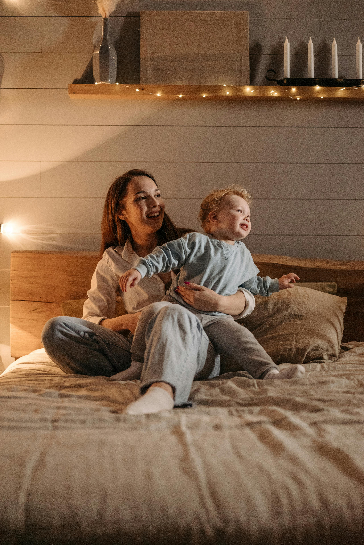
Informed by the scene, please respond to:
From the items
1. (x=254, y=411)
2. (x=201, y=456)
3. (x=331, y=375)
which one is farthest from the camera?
(x=331, y=375)

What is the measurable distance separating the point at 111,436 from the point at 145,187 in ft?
3.62

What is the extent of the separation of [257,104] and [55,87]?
1.06 meters

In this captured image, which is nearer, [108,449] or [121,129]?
[108,449]

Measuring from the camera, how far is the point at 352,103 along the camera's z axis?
211 cm

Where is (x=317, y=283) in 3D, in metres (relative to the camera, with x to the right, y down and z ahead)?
(0.59, 0.05, 1.76)

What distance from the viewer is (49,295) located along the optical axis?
77.1 inches

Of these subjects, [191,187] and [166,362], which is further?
[191,187]

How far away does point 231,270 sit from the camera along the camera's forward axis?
4.71 ft

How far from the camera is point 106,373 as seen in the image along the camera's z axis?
136 cm

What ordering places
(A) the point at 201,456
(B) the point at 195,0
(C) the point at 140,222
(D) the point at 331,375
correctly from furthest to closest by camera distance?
(B) the point at 195,0, (C) the point at 140,222, (D) the point at 331,375, (A) the point at 201,456

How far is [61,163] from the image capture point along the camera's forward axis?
2.12m

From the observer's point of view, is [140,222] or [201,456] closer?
[201,456]

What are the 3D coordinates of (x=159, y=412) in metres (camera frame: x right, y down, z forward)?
(-0.05, 0.30, 0.87)

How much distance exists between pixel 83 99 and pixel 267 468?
201 centimetres

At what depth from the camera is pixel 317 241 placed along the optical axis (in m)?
2.13

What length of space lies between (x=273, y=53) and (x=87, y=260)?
1.43 meters

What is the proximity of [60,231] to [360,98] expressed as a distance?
5.57 feet

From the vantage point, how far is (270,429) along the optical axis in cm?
77

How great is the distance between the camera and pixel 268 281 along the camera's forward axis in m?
1.50

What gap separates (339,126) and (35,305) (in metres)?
1.81

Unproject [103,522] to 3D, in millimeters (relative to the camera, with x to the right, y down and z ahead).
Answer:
(-107, 342, 550)

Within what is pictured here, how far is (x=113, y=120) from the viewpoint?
2.10m
